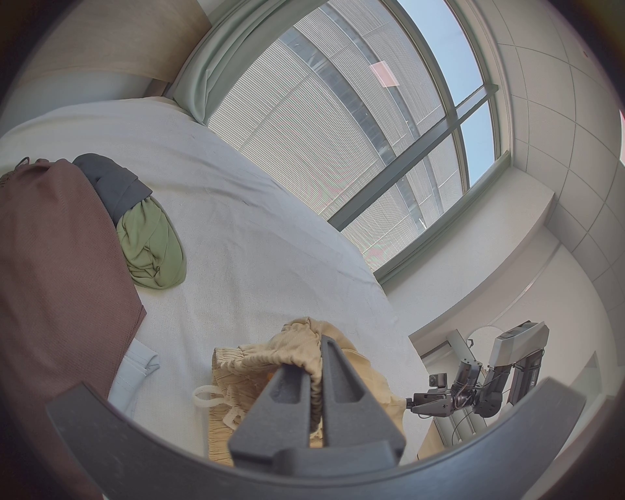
[request] Measure how much further back the point at (x=415, y=306) is relative to the point at (x=203, y=323). (in centimeters)
[reply] 151.8cm.
[request] I need to know which of the point at (x=202, y=200) and the point at (x=248, y=157) is farther from the camera.
[reply] The point at (x=248, y=157).
[request] depth of the point at (x=334, y=288) relative to the point at (x=164, y=272), how much more
(in centimeters)
[reply] 42.9cm.
